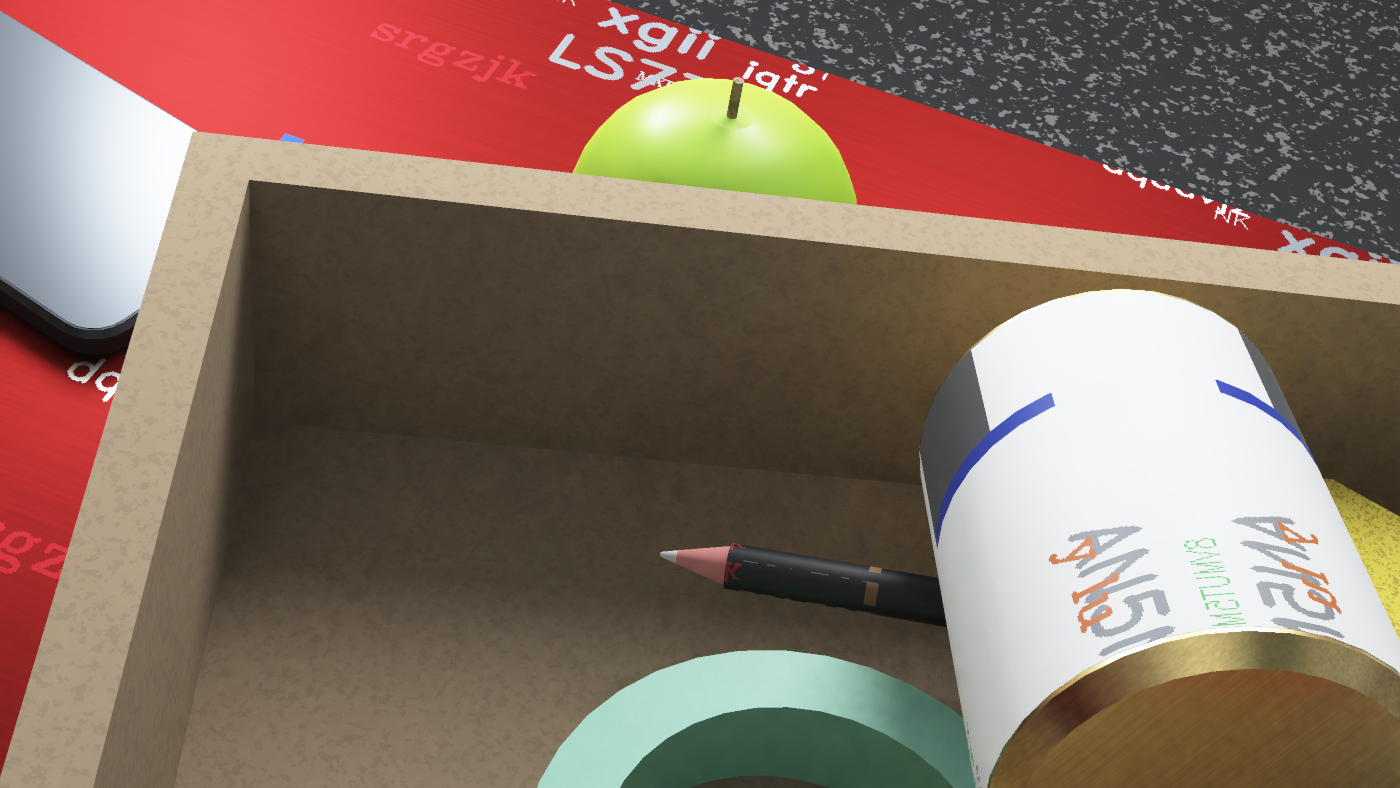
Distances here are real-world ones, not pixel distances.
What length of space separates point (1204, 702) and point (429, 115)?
31.9 cm

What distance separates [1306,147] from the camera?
6.107 ft

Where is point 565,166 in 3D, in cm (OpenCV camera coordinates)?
(-3.7, -6.3, 53.7)

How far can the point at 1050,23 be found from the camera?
6.402ft

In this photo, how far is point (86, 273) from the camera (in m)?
0.469

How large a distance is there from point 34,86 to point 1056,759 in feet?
1.134

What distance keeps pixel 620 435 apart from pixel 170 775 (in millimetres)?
132

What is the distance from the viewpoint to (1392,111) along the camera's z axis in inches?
75.89

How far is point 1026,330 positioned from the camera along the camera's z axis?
37.4cm

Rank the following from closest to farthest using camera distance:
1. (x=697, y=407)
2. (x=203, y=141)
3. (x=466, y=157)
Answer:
(x=203, y=141), (x=697, y=407), (x=466, y=157)

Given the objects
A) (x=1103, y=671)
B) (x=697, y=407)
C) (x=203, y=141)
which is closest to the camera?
(x=1103, y=671)

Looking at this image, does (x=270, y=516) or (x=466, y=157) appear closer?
(x=270, y=516)

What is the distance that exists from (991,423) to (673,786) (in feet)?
0.328

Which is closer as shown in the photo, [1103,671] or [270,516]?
[1103,671]

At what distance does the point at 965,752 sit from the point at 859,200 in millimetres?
206

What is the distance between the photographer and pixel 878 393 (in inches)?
17.48

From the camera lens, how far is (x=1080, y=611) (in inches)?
12.09

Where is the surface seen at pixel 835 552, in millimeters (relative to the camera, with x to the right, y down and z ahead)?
(31, 37, 447)

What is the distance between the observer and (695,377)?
1.444 feet

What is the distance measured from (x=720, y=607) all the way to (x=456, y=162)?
0.113 m

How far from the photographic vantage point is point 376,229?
409 mm

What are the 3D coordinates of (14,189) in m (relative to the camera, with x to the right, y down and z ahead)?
(-0.172, -0.051, 0.486)
